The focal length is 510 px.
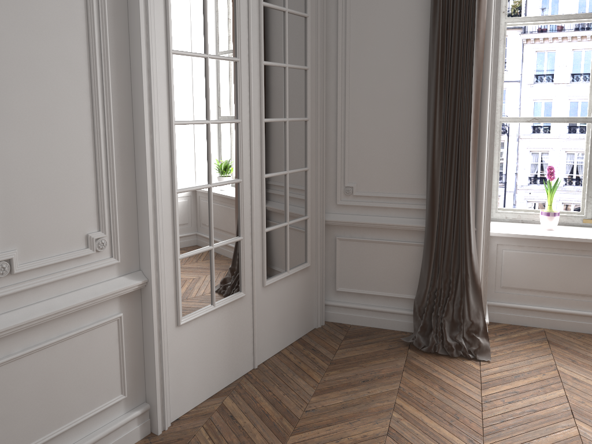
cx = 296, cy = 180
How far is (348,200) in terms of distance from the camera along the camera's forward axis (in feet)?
12.1

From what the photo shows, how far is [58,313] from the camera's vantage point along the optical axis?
2035 millimetres

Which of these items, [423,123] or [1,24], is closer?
[1,24]

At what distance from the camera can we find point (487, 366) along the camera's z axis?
314 centimetres

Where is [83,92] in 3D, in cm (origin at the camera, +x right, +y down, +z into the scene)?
(-88, -36, 211)

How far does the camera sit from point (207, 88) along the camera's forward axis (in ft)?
8.57

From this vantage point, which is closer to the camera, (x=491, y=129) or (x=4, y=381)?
(x=4, y=381)

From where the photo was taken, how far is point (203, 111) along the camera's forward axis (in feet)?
8.58

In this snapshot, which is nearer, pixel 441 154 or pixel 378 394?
pixel 378 394

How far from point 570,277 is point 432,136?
1.46 meters

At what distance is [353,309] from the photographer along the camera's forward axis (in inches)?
147

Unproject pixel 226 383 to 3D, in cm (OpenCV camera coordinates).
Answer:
(-40, 115, 291)

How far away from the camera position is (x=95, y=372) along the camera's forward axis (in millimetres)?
2241

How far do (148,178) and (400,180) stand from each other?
6.09 ft

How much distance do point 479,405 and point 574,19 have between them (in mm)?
2723

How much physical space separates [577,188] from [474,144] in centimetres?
397

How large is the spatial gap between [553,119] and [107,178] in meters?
3.17

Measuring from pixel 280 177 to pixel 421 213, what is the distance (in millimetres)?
1039

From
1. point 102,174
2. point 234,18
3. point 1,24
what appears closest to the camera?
point 1,24

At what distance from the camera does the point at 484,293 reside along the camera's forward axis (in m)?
3.45

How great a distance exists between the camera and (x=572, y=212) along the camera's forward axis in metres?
3.95

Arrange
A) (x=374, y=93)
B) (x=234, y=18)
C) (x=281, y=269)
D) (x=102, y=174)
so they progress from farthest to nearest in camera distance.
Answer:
(x=374, y=93), (x=281, y=269), (x=234, y=18), (x=102, y=174)

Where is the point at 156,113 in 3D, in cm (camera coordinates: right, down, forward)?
(-64, -31, 234)
